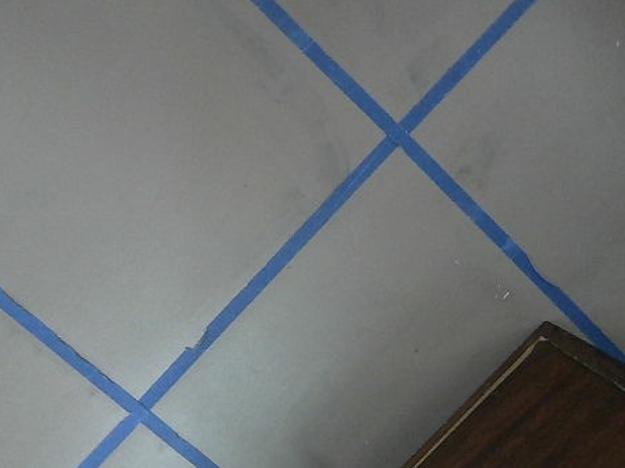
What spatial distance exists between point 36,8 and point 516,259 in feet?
1.095

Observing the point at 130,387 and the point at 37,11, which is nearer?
the point at 37,11

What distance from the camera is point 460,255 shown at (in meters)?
0.411

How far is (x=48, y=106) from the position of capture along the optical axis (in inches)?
15.10

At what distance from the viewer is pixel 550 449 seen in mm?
319

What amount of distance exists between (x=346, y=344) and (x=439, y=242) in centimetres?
9.1

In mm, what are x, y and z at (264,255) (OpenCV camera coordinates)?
(-30, 14, 403)

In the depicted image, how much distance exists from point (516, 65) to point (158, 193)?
0.782 ft

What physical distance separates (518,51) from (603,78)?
6.0 cm

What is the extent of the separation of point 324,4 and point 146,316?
22.3cm

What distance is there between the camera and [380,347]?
16.35 inches

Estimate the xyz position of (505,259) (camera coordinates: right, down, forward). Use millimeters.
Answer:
(128, 17, 413)

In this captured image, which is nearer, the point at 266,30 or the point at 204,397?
the point at 266,30

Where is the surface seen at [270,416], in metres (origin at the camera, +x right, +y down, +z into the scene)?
(-0.028, 0.122, 0.416)

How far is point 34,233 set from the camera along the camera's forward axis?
392mm

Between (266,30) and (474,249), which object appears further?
(474,249)

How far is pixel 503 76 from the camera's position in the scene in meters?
0.399

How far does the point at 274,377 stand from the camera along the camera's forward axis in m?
0.413

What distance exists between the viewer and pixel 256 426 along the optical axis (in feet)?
1.366

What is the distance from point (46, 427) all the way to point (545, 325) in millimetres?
334

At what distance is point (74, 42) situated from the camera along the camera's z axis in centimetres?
38.0
